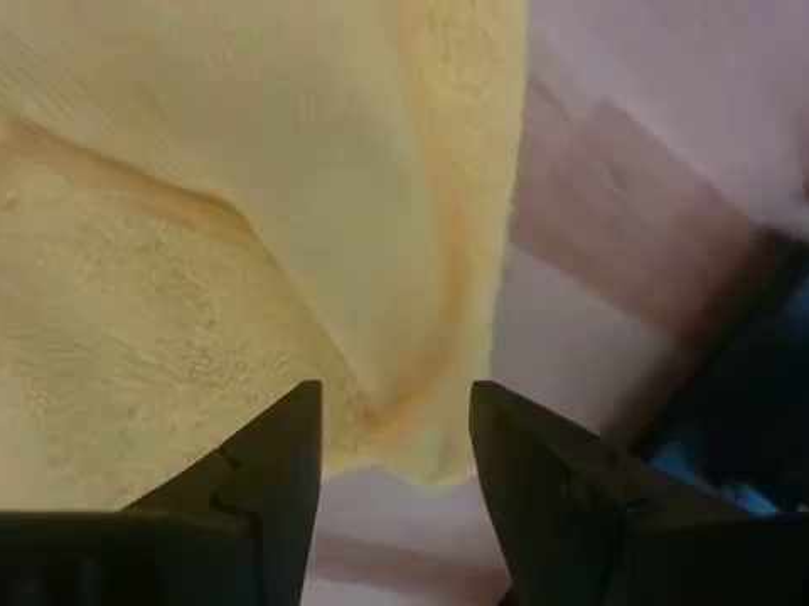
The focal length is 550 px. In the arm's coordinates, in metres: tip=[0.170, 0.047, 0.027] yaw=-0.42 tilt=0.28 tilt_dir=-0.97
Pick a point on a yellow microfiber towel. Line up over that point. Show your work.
Yellow microfiber towel: at (307, 115)
Going straight down, the gripper lands at: (363, 327)
Error right in the picture ≈ -0.011 m
Error up in the picture ≈ 0.049 m
Picture right, in the arm's axes = (cos(yaw), sin(yaw)) = (cos(-0.42), sin(-0.42)) = (0.913, -0.408)
Picture up, in the arm's axes = (-sin(yaw), cos(yaw)) = (0.408, 0.913)
Move = error right × picture right + error up × picture up = -0.011 × (0.913, -0.408) + 0.049 × (0.408, 0.913) = (0.010, 0.049) m
Goal = tip + move = (0.170, 0.047) + (0.010, 0.049) = (0.180, 0.096) m
Distance to move = √(0.010² + 0.049²) = 0.050 m
Lined up before the move (within 0.02 m)? 0.050 ≥ 0.02, so no
